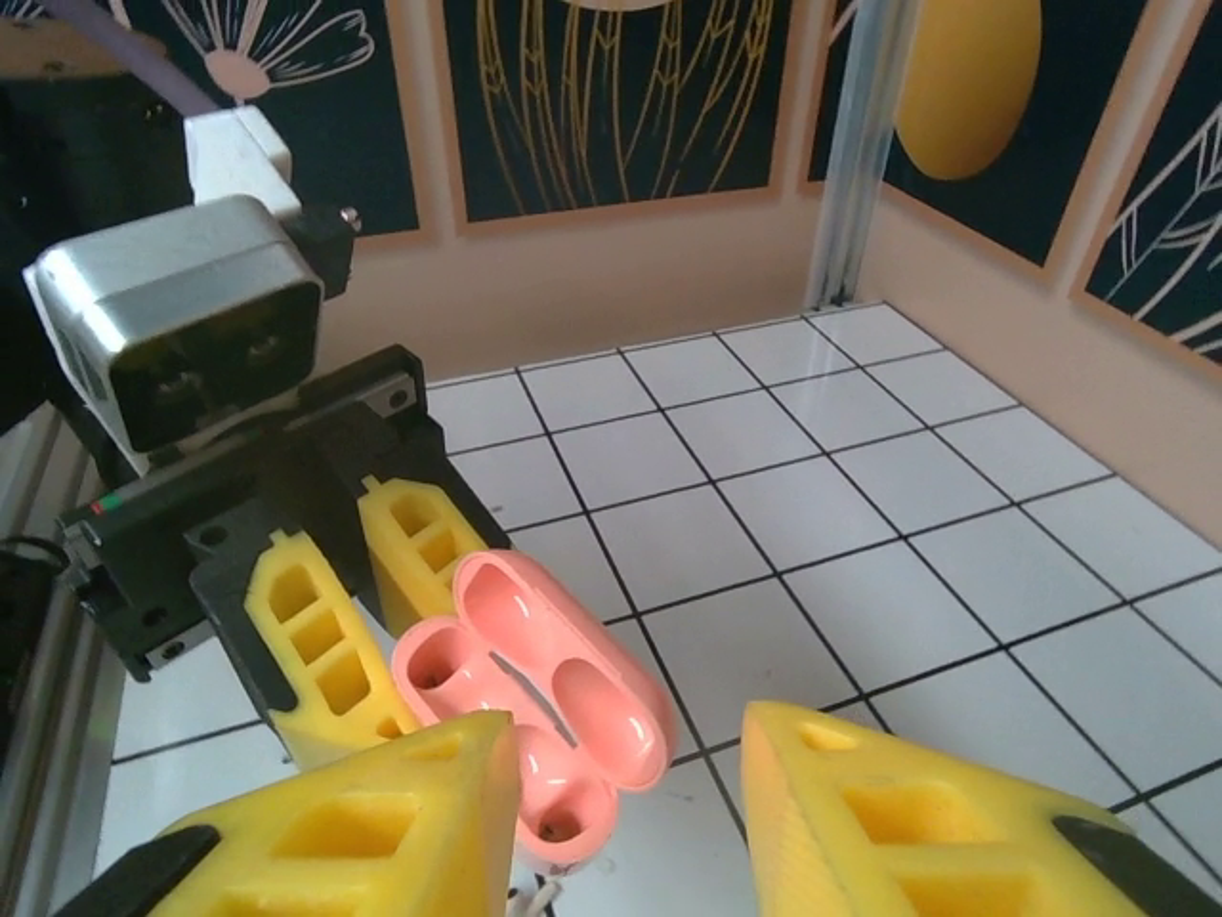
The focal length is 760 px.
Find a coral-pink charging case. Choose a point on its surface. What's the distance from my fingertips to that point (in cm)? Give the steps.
Where the fingertips would meet: at (627, 744), depth ≈ 9.3 cm
Coral-pink charging case: at (516, 616), depth ≈ 16.3 cm
Forward = object depth − fingertip depth = 16.3 − 9.3 = 7.0 cm
Right of the fingertips ≈ -2.2 cm
Down from the fingertips ≈ -0.2 cm
Straight-line distance = √(forward² + right² + down²) = √(7.0² + (-2.2)² + (-0.2)²) = 7.3 cm
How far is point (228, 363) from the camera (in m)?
0.14
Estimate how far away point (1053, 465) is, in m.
0.59
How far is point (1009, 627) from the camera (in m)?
0.47
